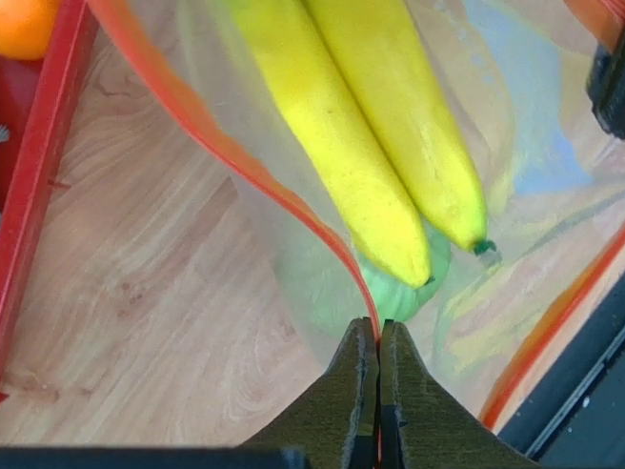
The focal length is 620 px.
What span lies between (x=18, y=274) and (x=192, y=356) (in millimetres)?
126

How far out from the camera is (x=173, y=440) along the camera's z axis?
443 millimetres

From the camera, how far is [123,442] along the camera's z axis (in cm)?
44.2

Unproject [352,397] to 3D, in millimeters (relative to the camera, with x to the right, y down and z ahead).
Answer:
(6, 25, 94)

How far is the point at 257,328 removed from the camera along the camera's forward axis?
1.443 ft

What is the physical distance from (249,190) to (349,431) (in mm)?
350

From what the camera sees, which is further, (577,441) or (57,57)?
(577,441)

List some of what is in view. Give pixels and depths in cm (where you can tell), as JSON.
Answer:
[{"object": "tray", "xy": [30, 194], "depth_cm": 35.6}, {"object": "zipper", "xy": [194, 124]}]

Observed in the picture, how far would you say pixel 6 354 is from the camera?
432 millimetres

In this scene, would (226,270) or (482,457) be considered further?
(226,270)

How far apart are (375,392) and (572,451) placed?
42.3 centimetres

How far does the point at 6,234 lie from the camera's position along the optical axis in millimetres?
356

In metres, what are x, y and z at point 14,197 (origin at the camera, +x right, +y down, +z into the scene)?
(-0.160, -0.019, 0.355)

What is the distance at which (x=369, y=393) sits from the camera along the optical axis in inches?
3.84

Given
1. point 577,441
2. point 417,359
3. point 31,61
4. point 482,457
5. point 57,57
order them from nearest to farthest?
point 482,457, point 417,359, point 57,57, point 31,61, point 577,441

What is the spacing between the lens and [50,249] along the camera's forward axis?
1.421 feet

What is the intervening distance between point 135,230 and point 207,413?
0.448ft

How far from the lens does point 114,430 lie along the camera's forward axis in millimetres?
441
